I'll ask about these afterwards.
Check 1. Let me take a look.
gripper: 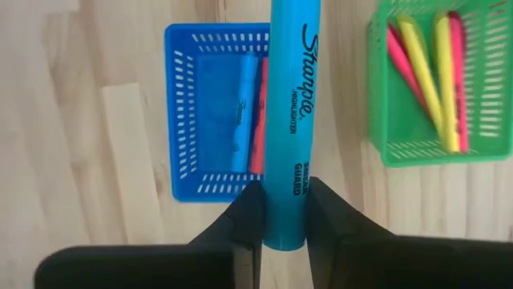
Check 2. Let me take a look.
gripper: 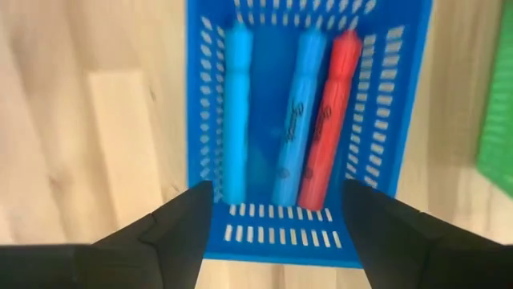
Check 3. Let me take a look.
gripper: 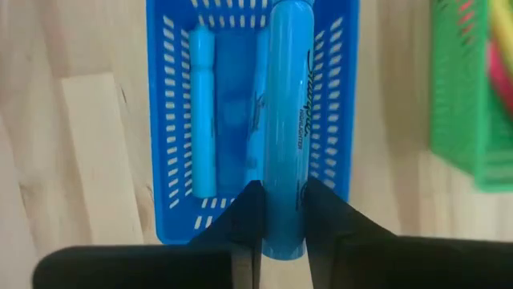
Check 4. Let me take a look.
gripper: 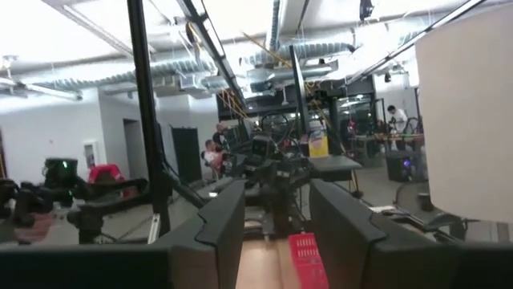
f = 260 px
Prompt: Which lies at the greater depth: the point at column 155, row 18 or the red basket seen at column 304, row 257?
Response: point at column 155, row 18

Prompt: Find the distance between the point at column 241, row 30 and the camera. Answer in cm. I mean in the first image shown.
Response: 21.5

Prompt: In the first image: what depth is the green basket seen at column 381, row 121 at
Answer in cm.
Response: 23.1

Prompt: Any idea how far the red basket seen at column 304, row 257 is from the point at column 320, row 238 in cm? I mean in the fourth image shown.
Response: 57.5

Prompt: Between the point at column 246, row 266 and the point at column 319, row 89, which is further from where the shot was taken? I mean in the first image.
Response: point at column 319, row 89

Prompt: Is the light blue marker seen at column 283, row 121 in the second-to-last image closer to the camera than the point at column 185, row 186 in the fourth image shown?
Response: Yes.

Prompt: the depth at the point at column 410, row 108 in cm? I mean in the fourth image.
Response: 481.7

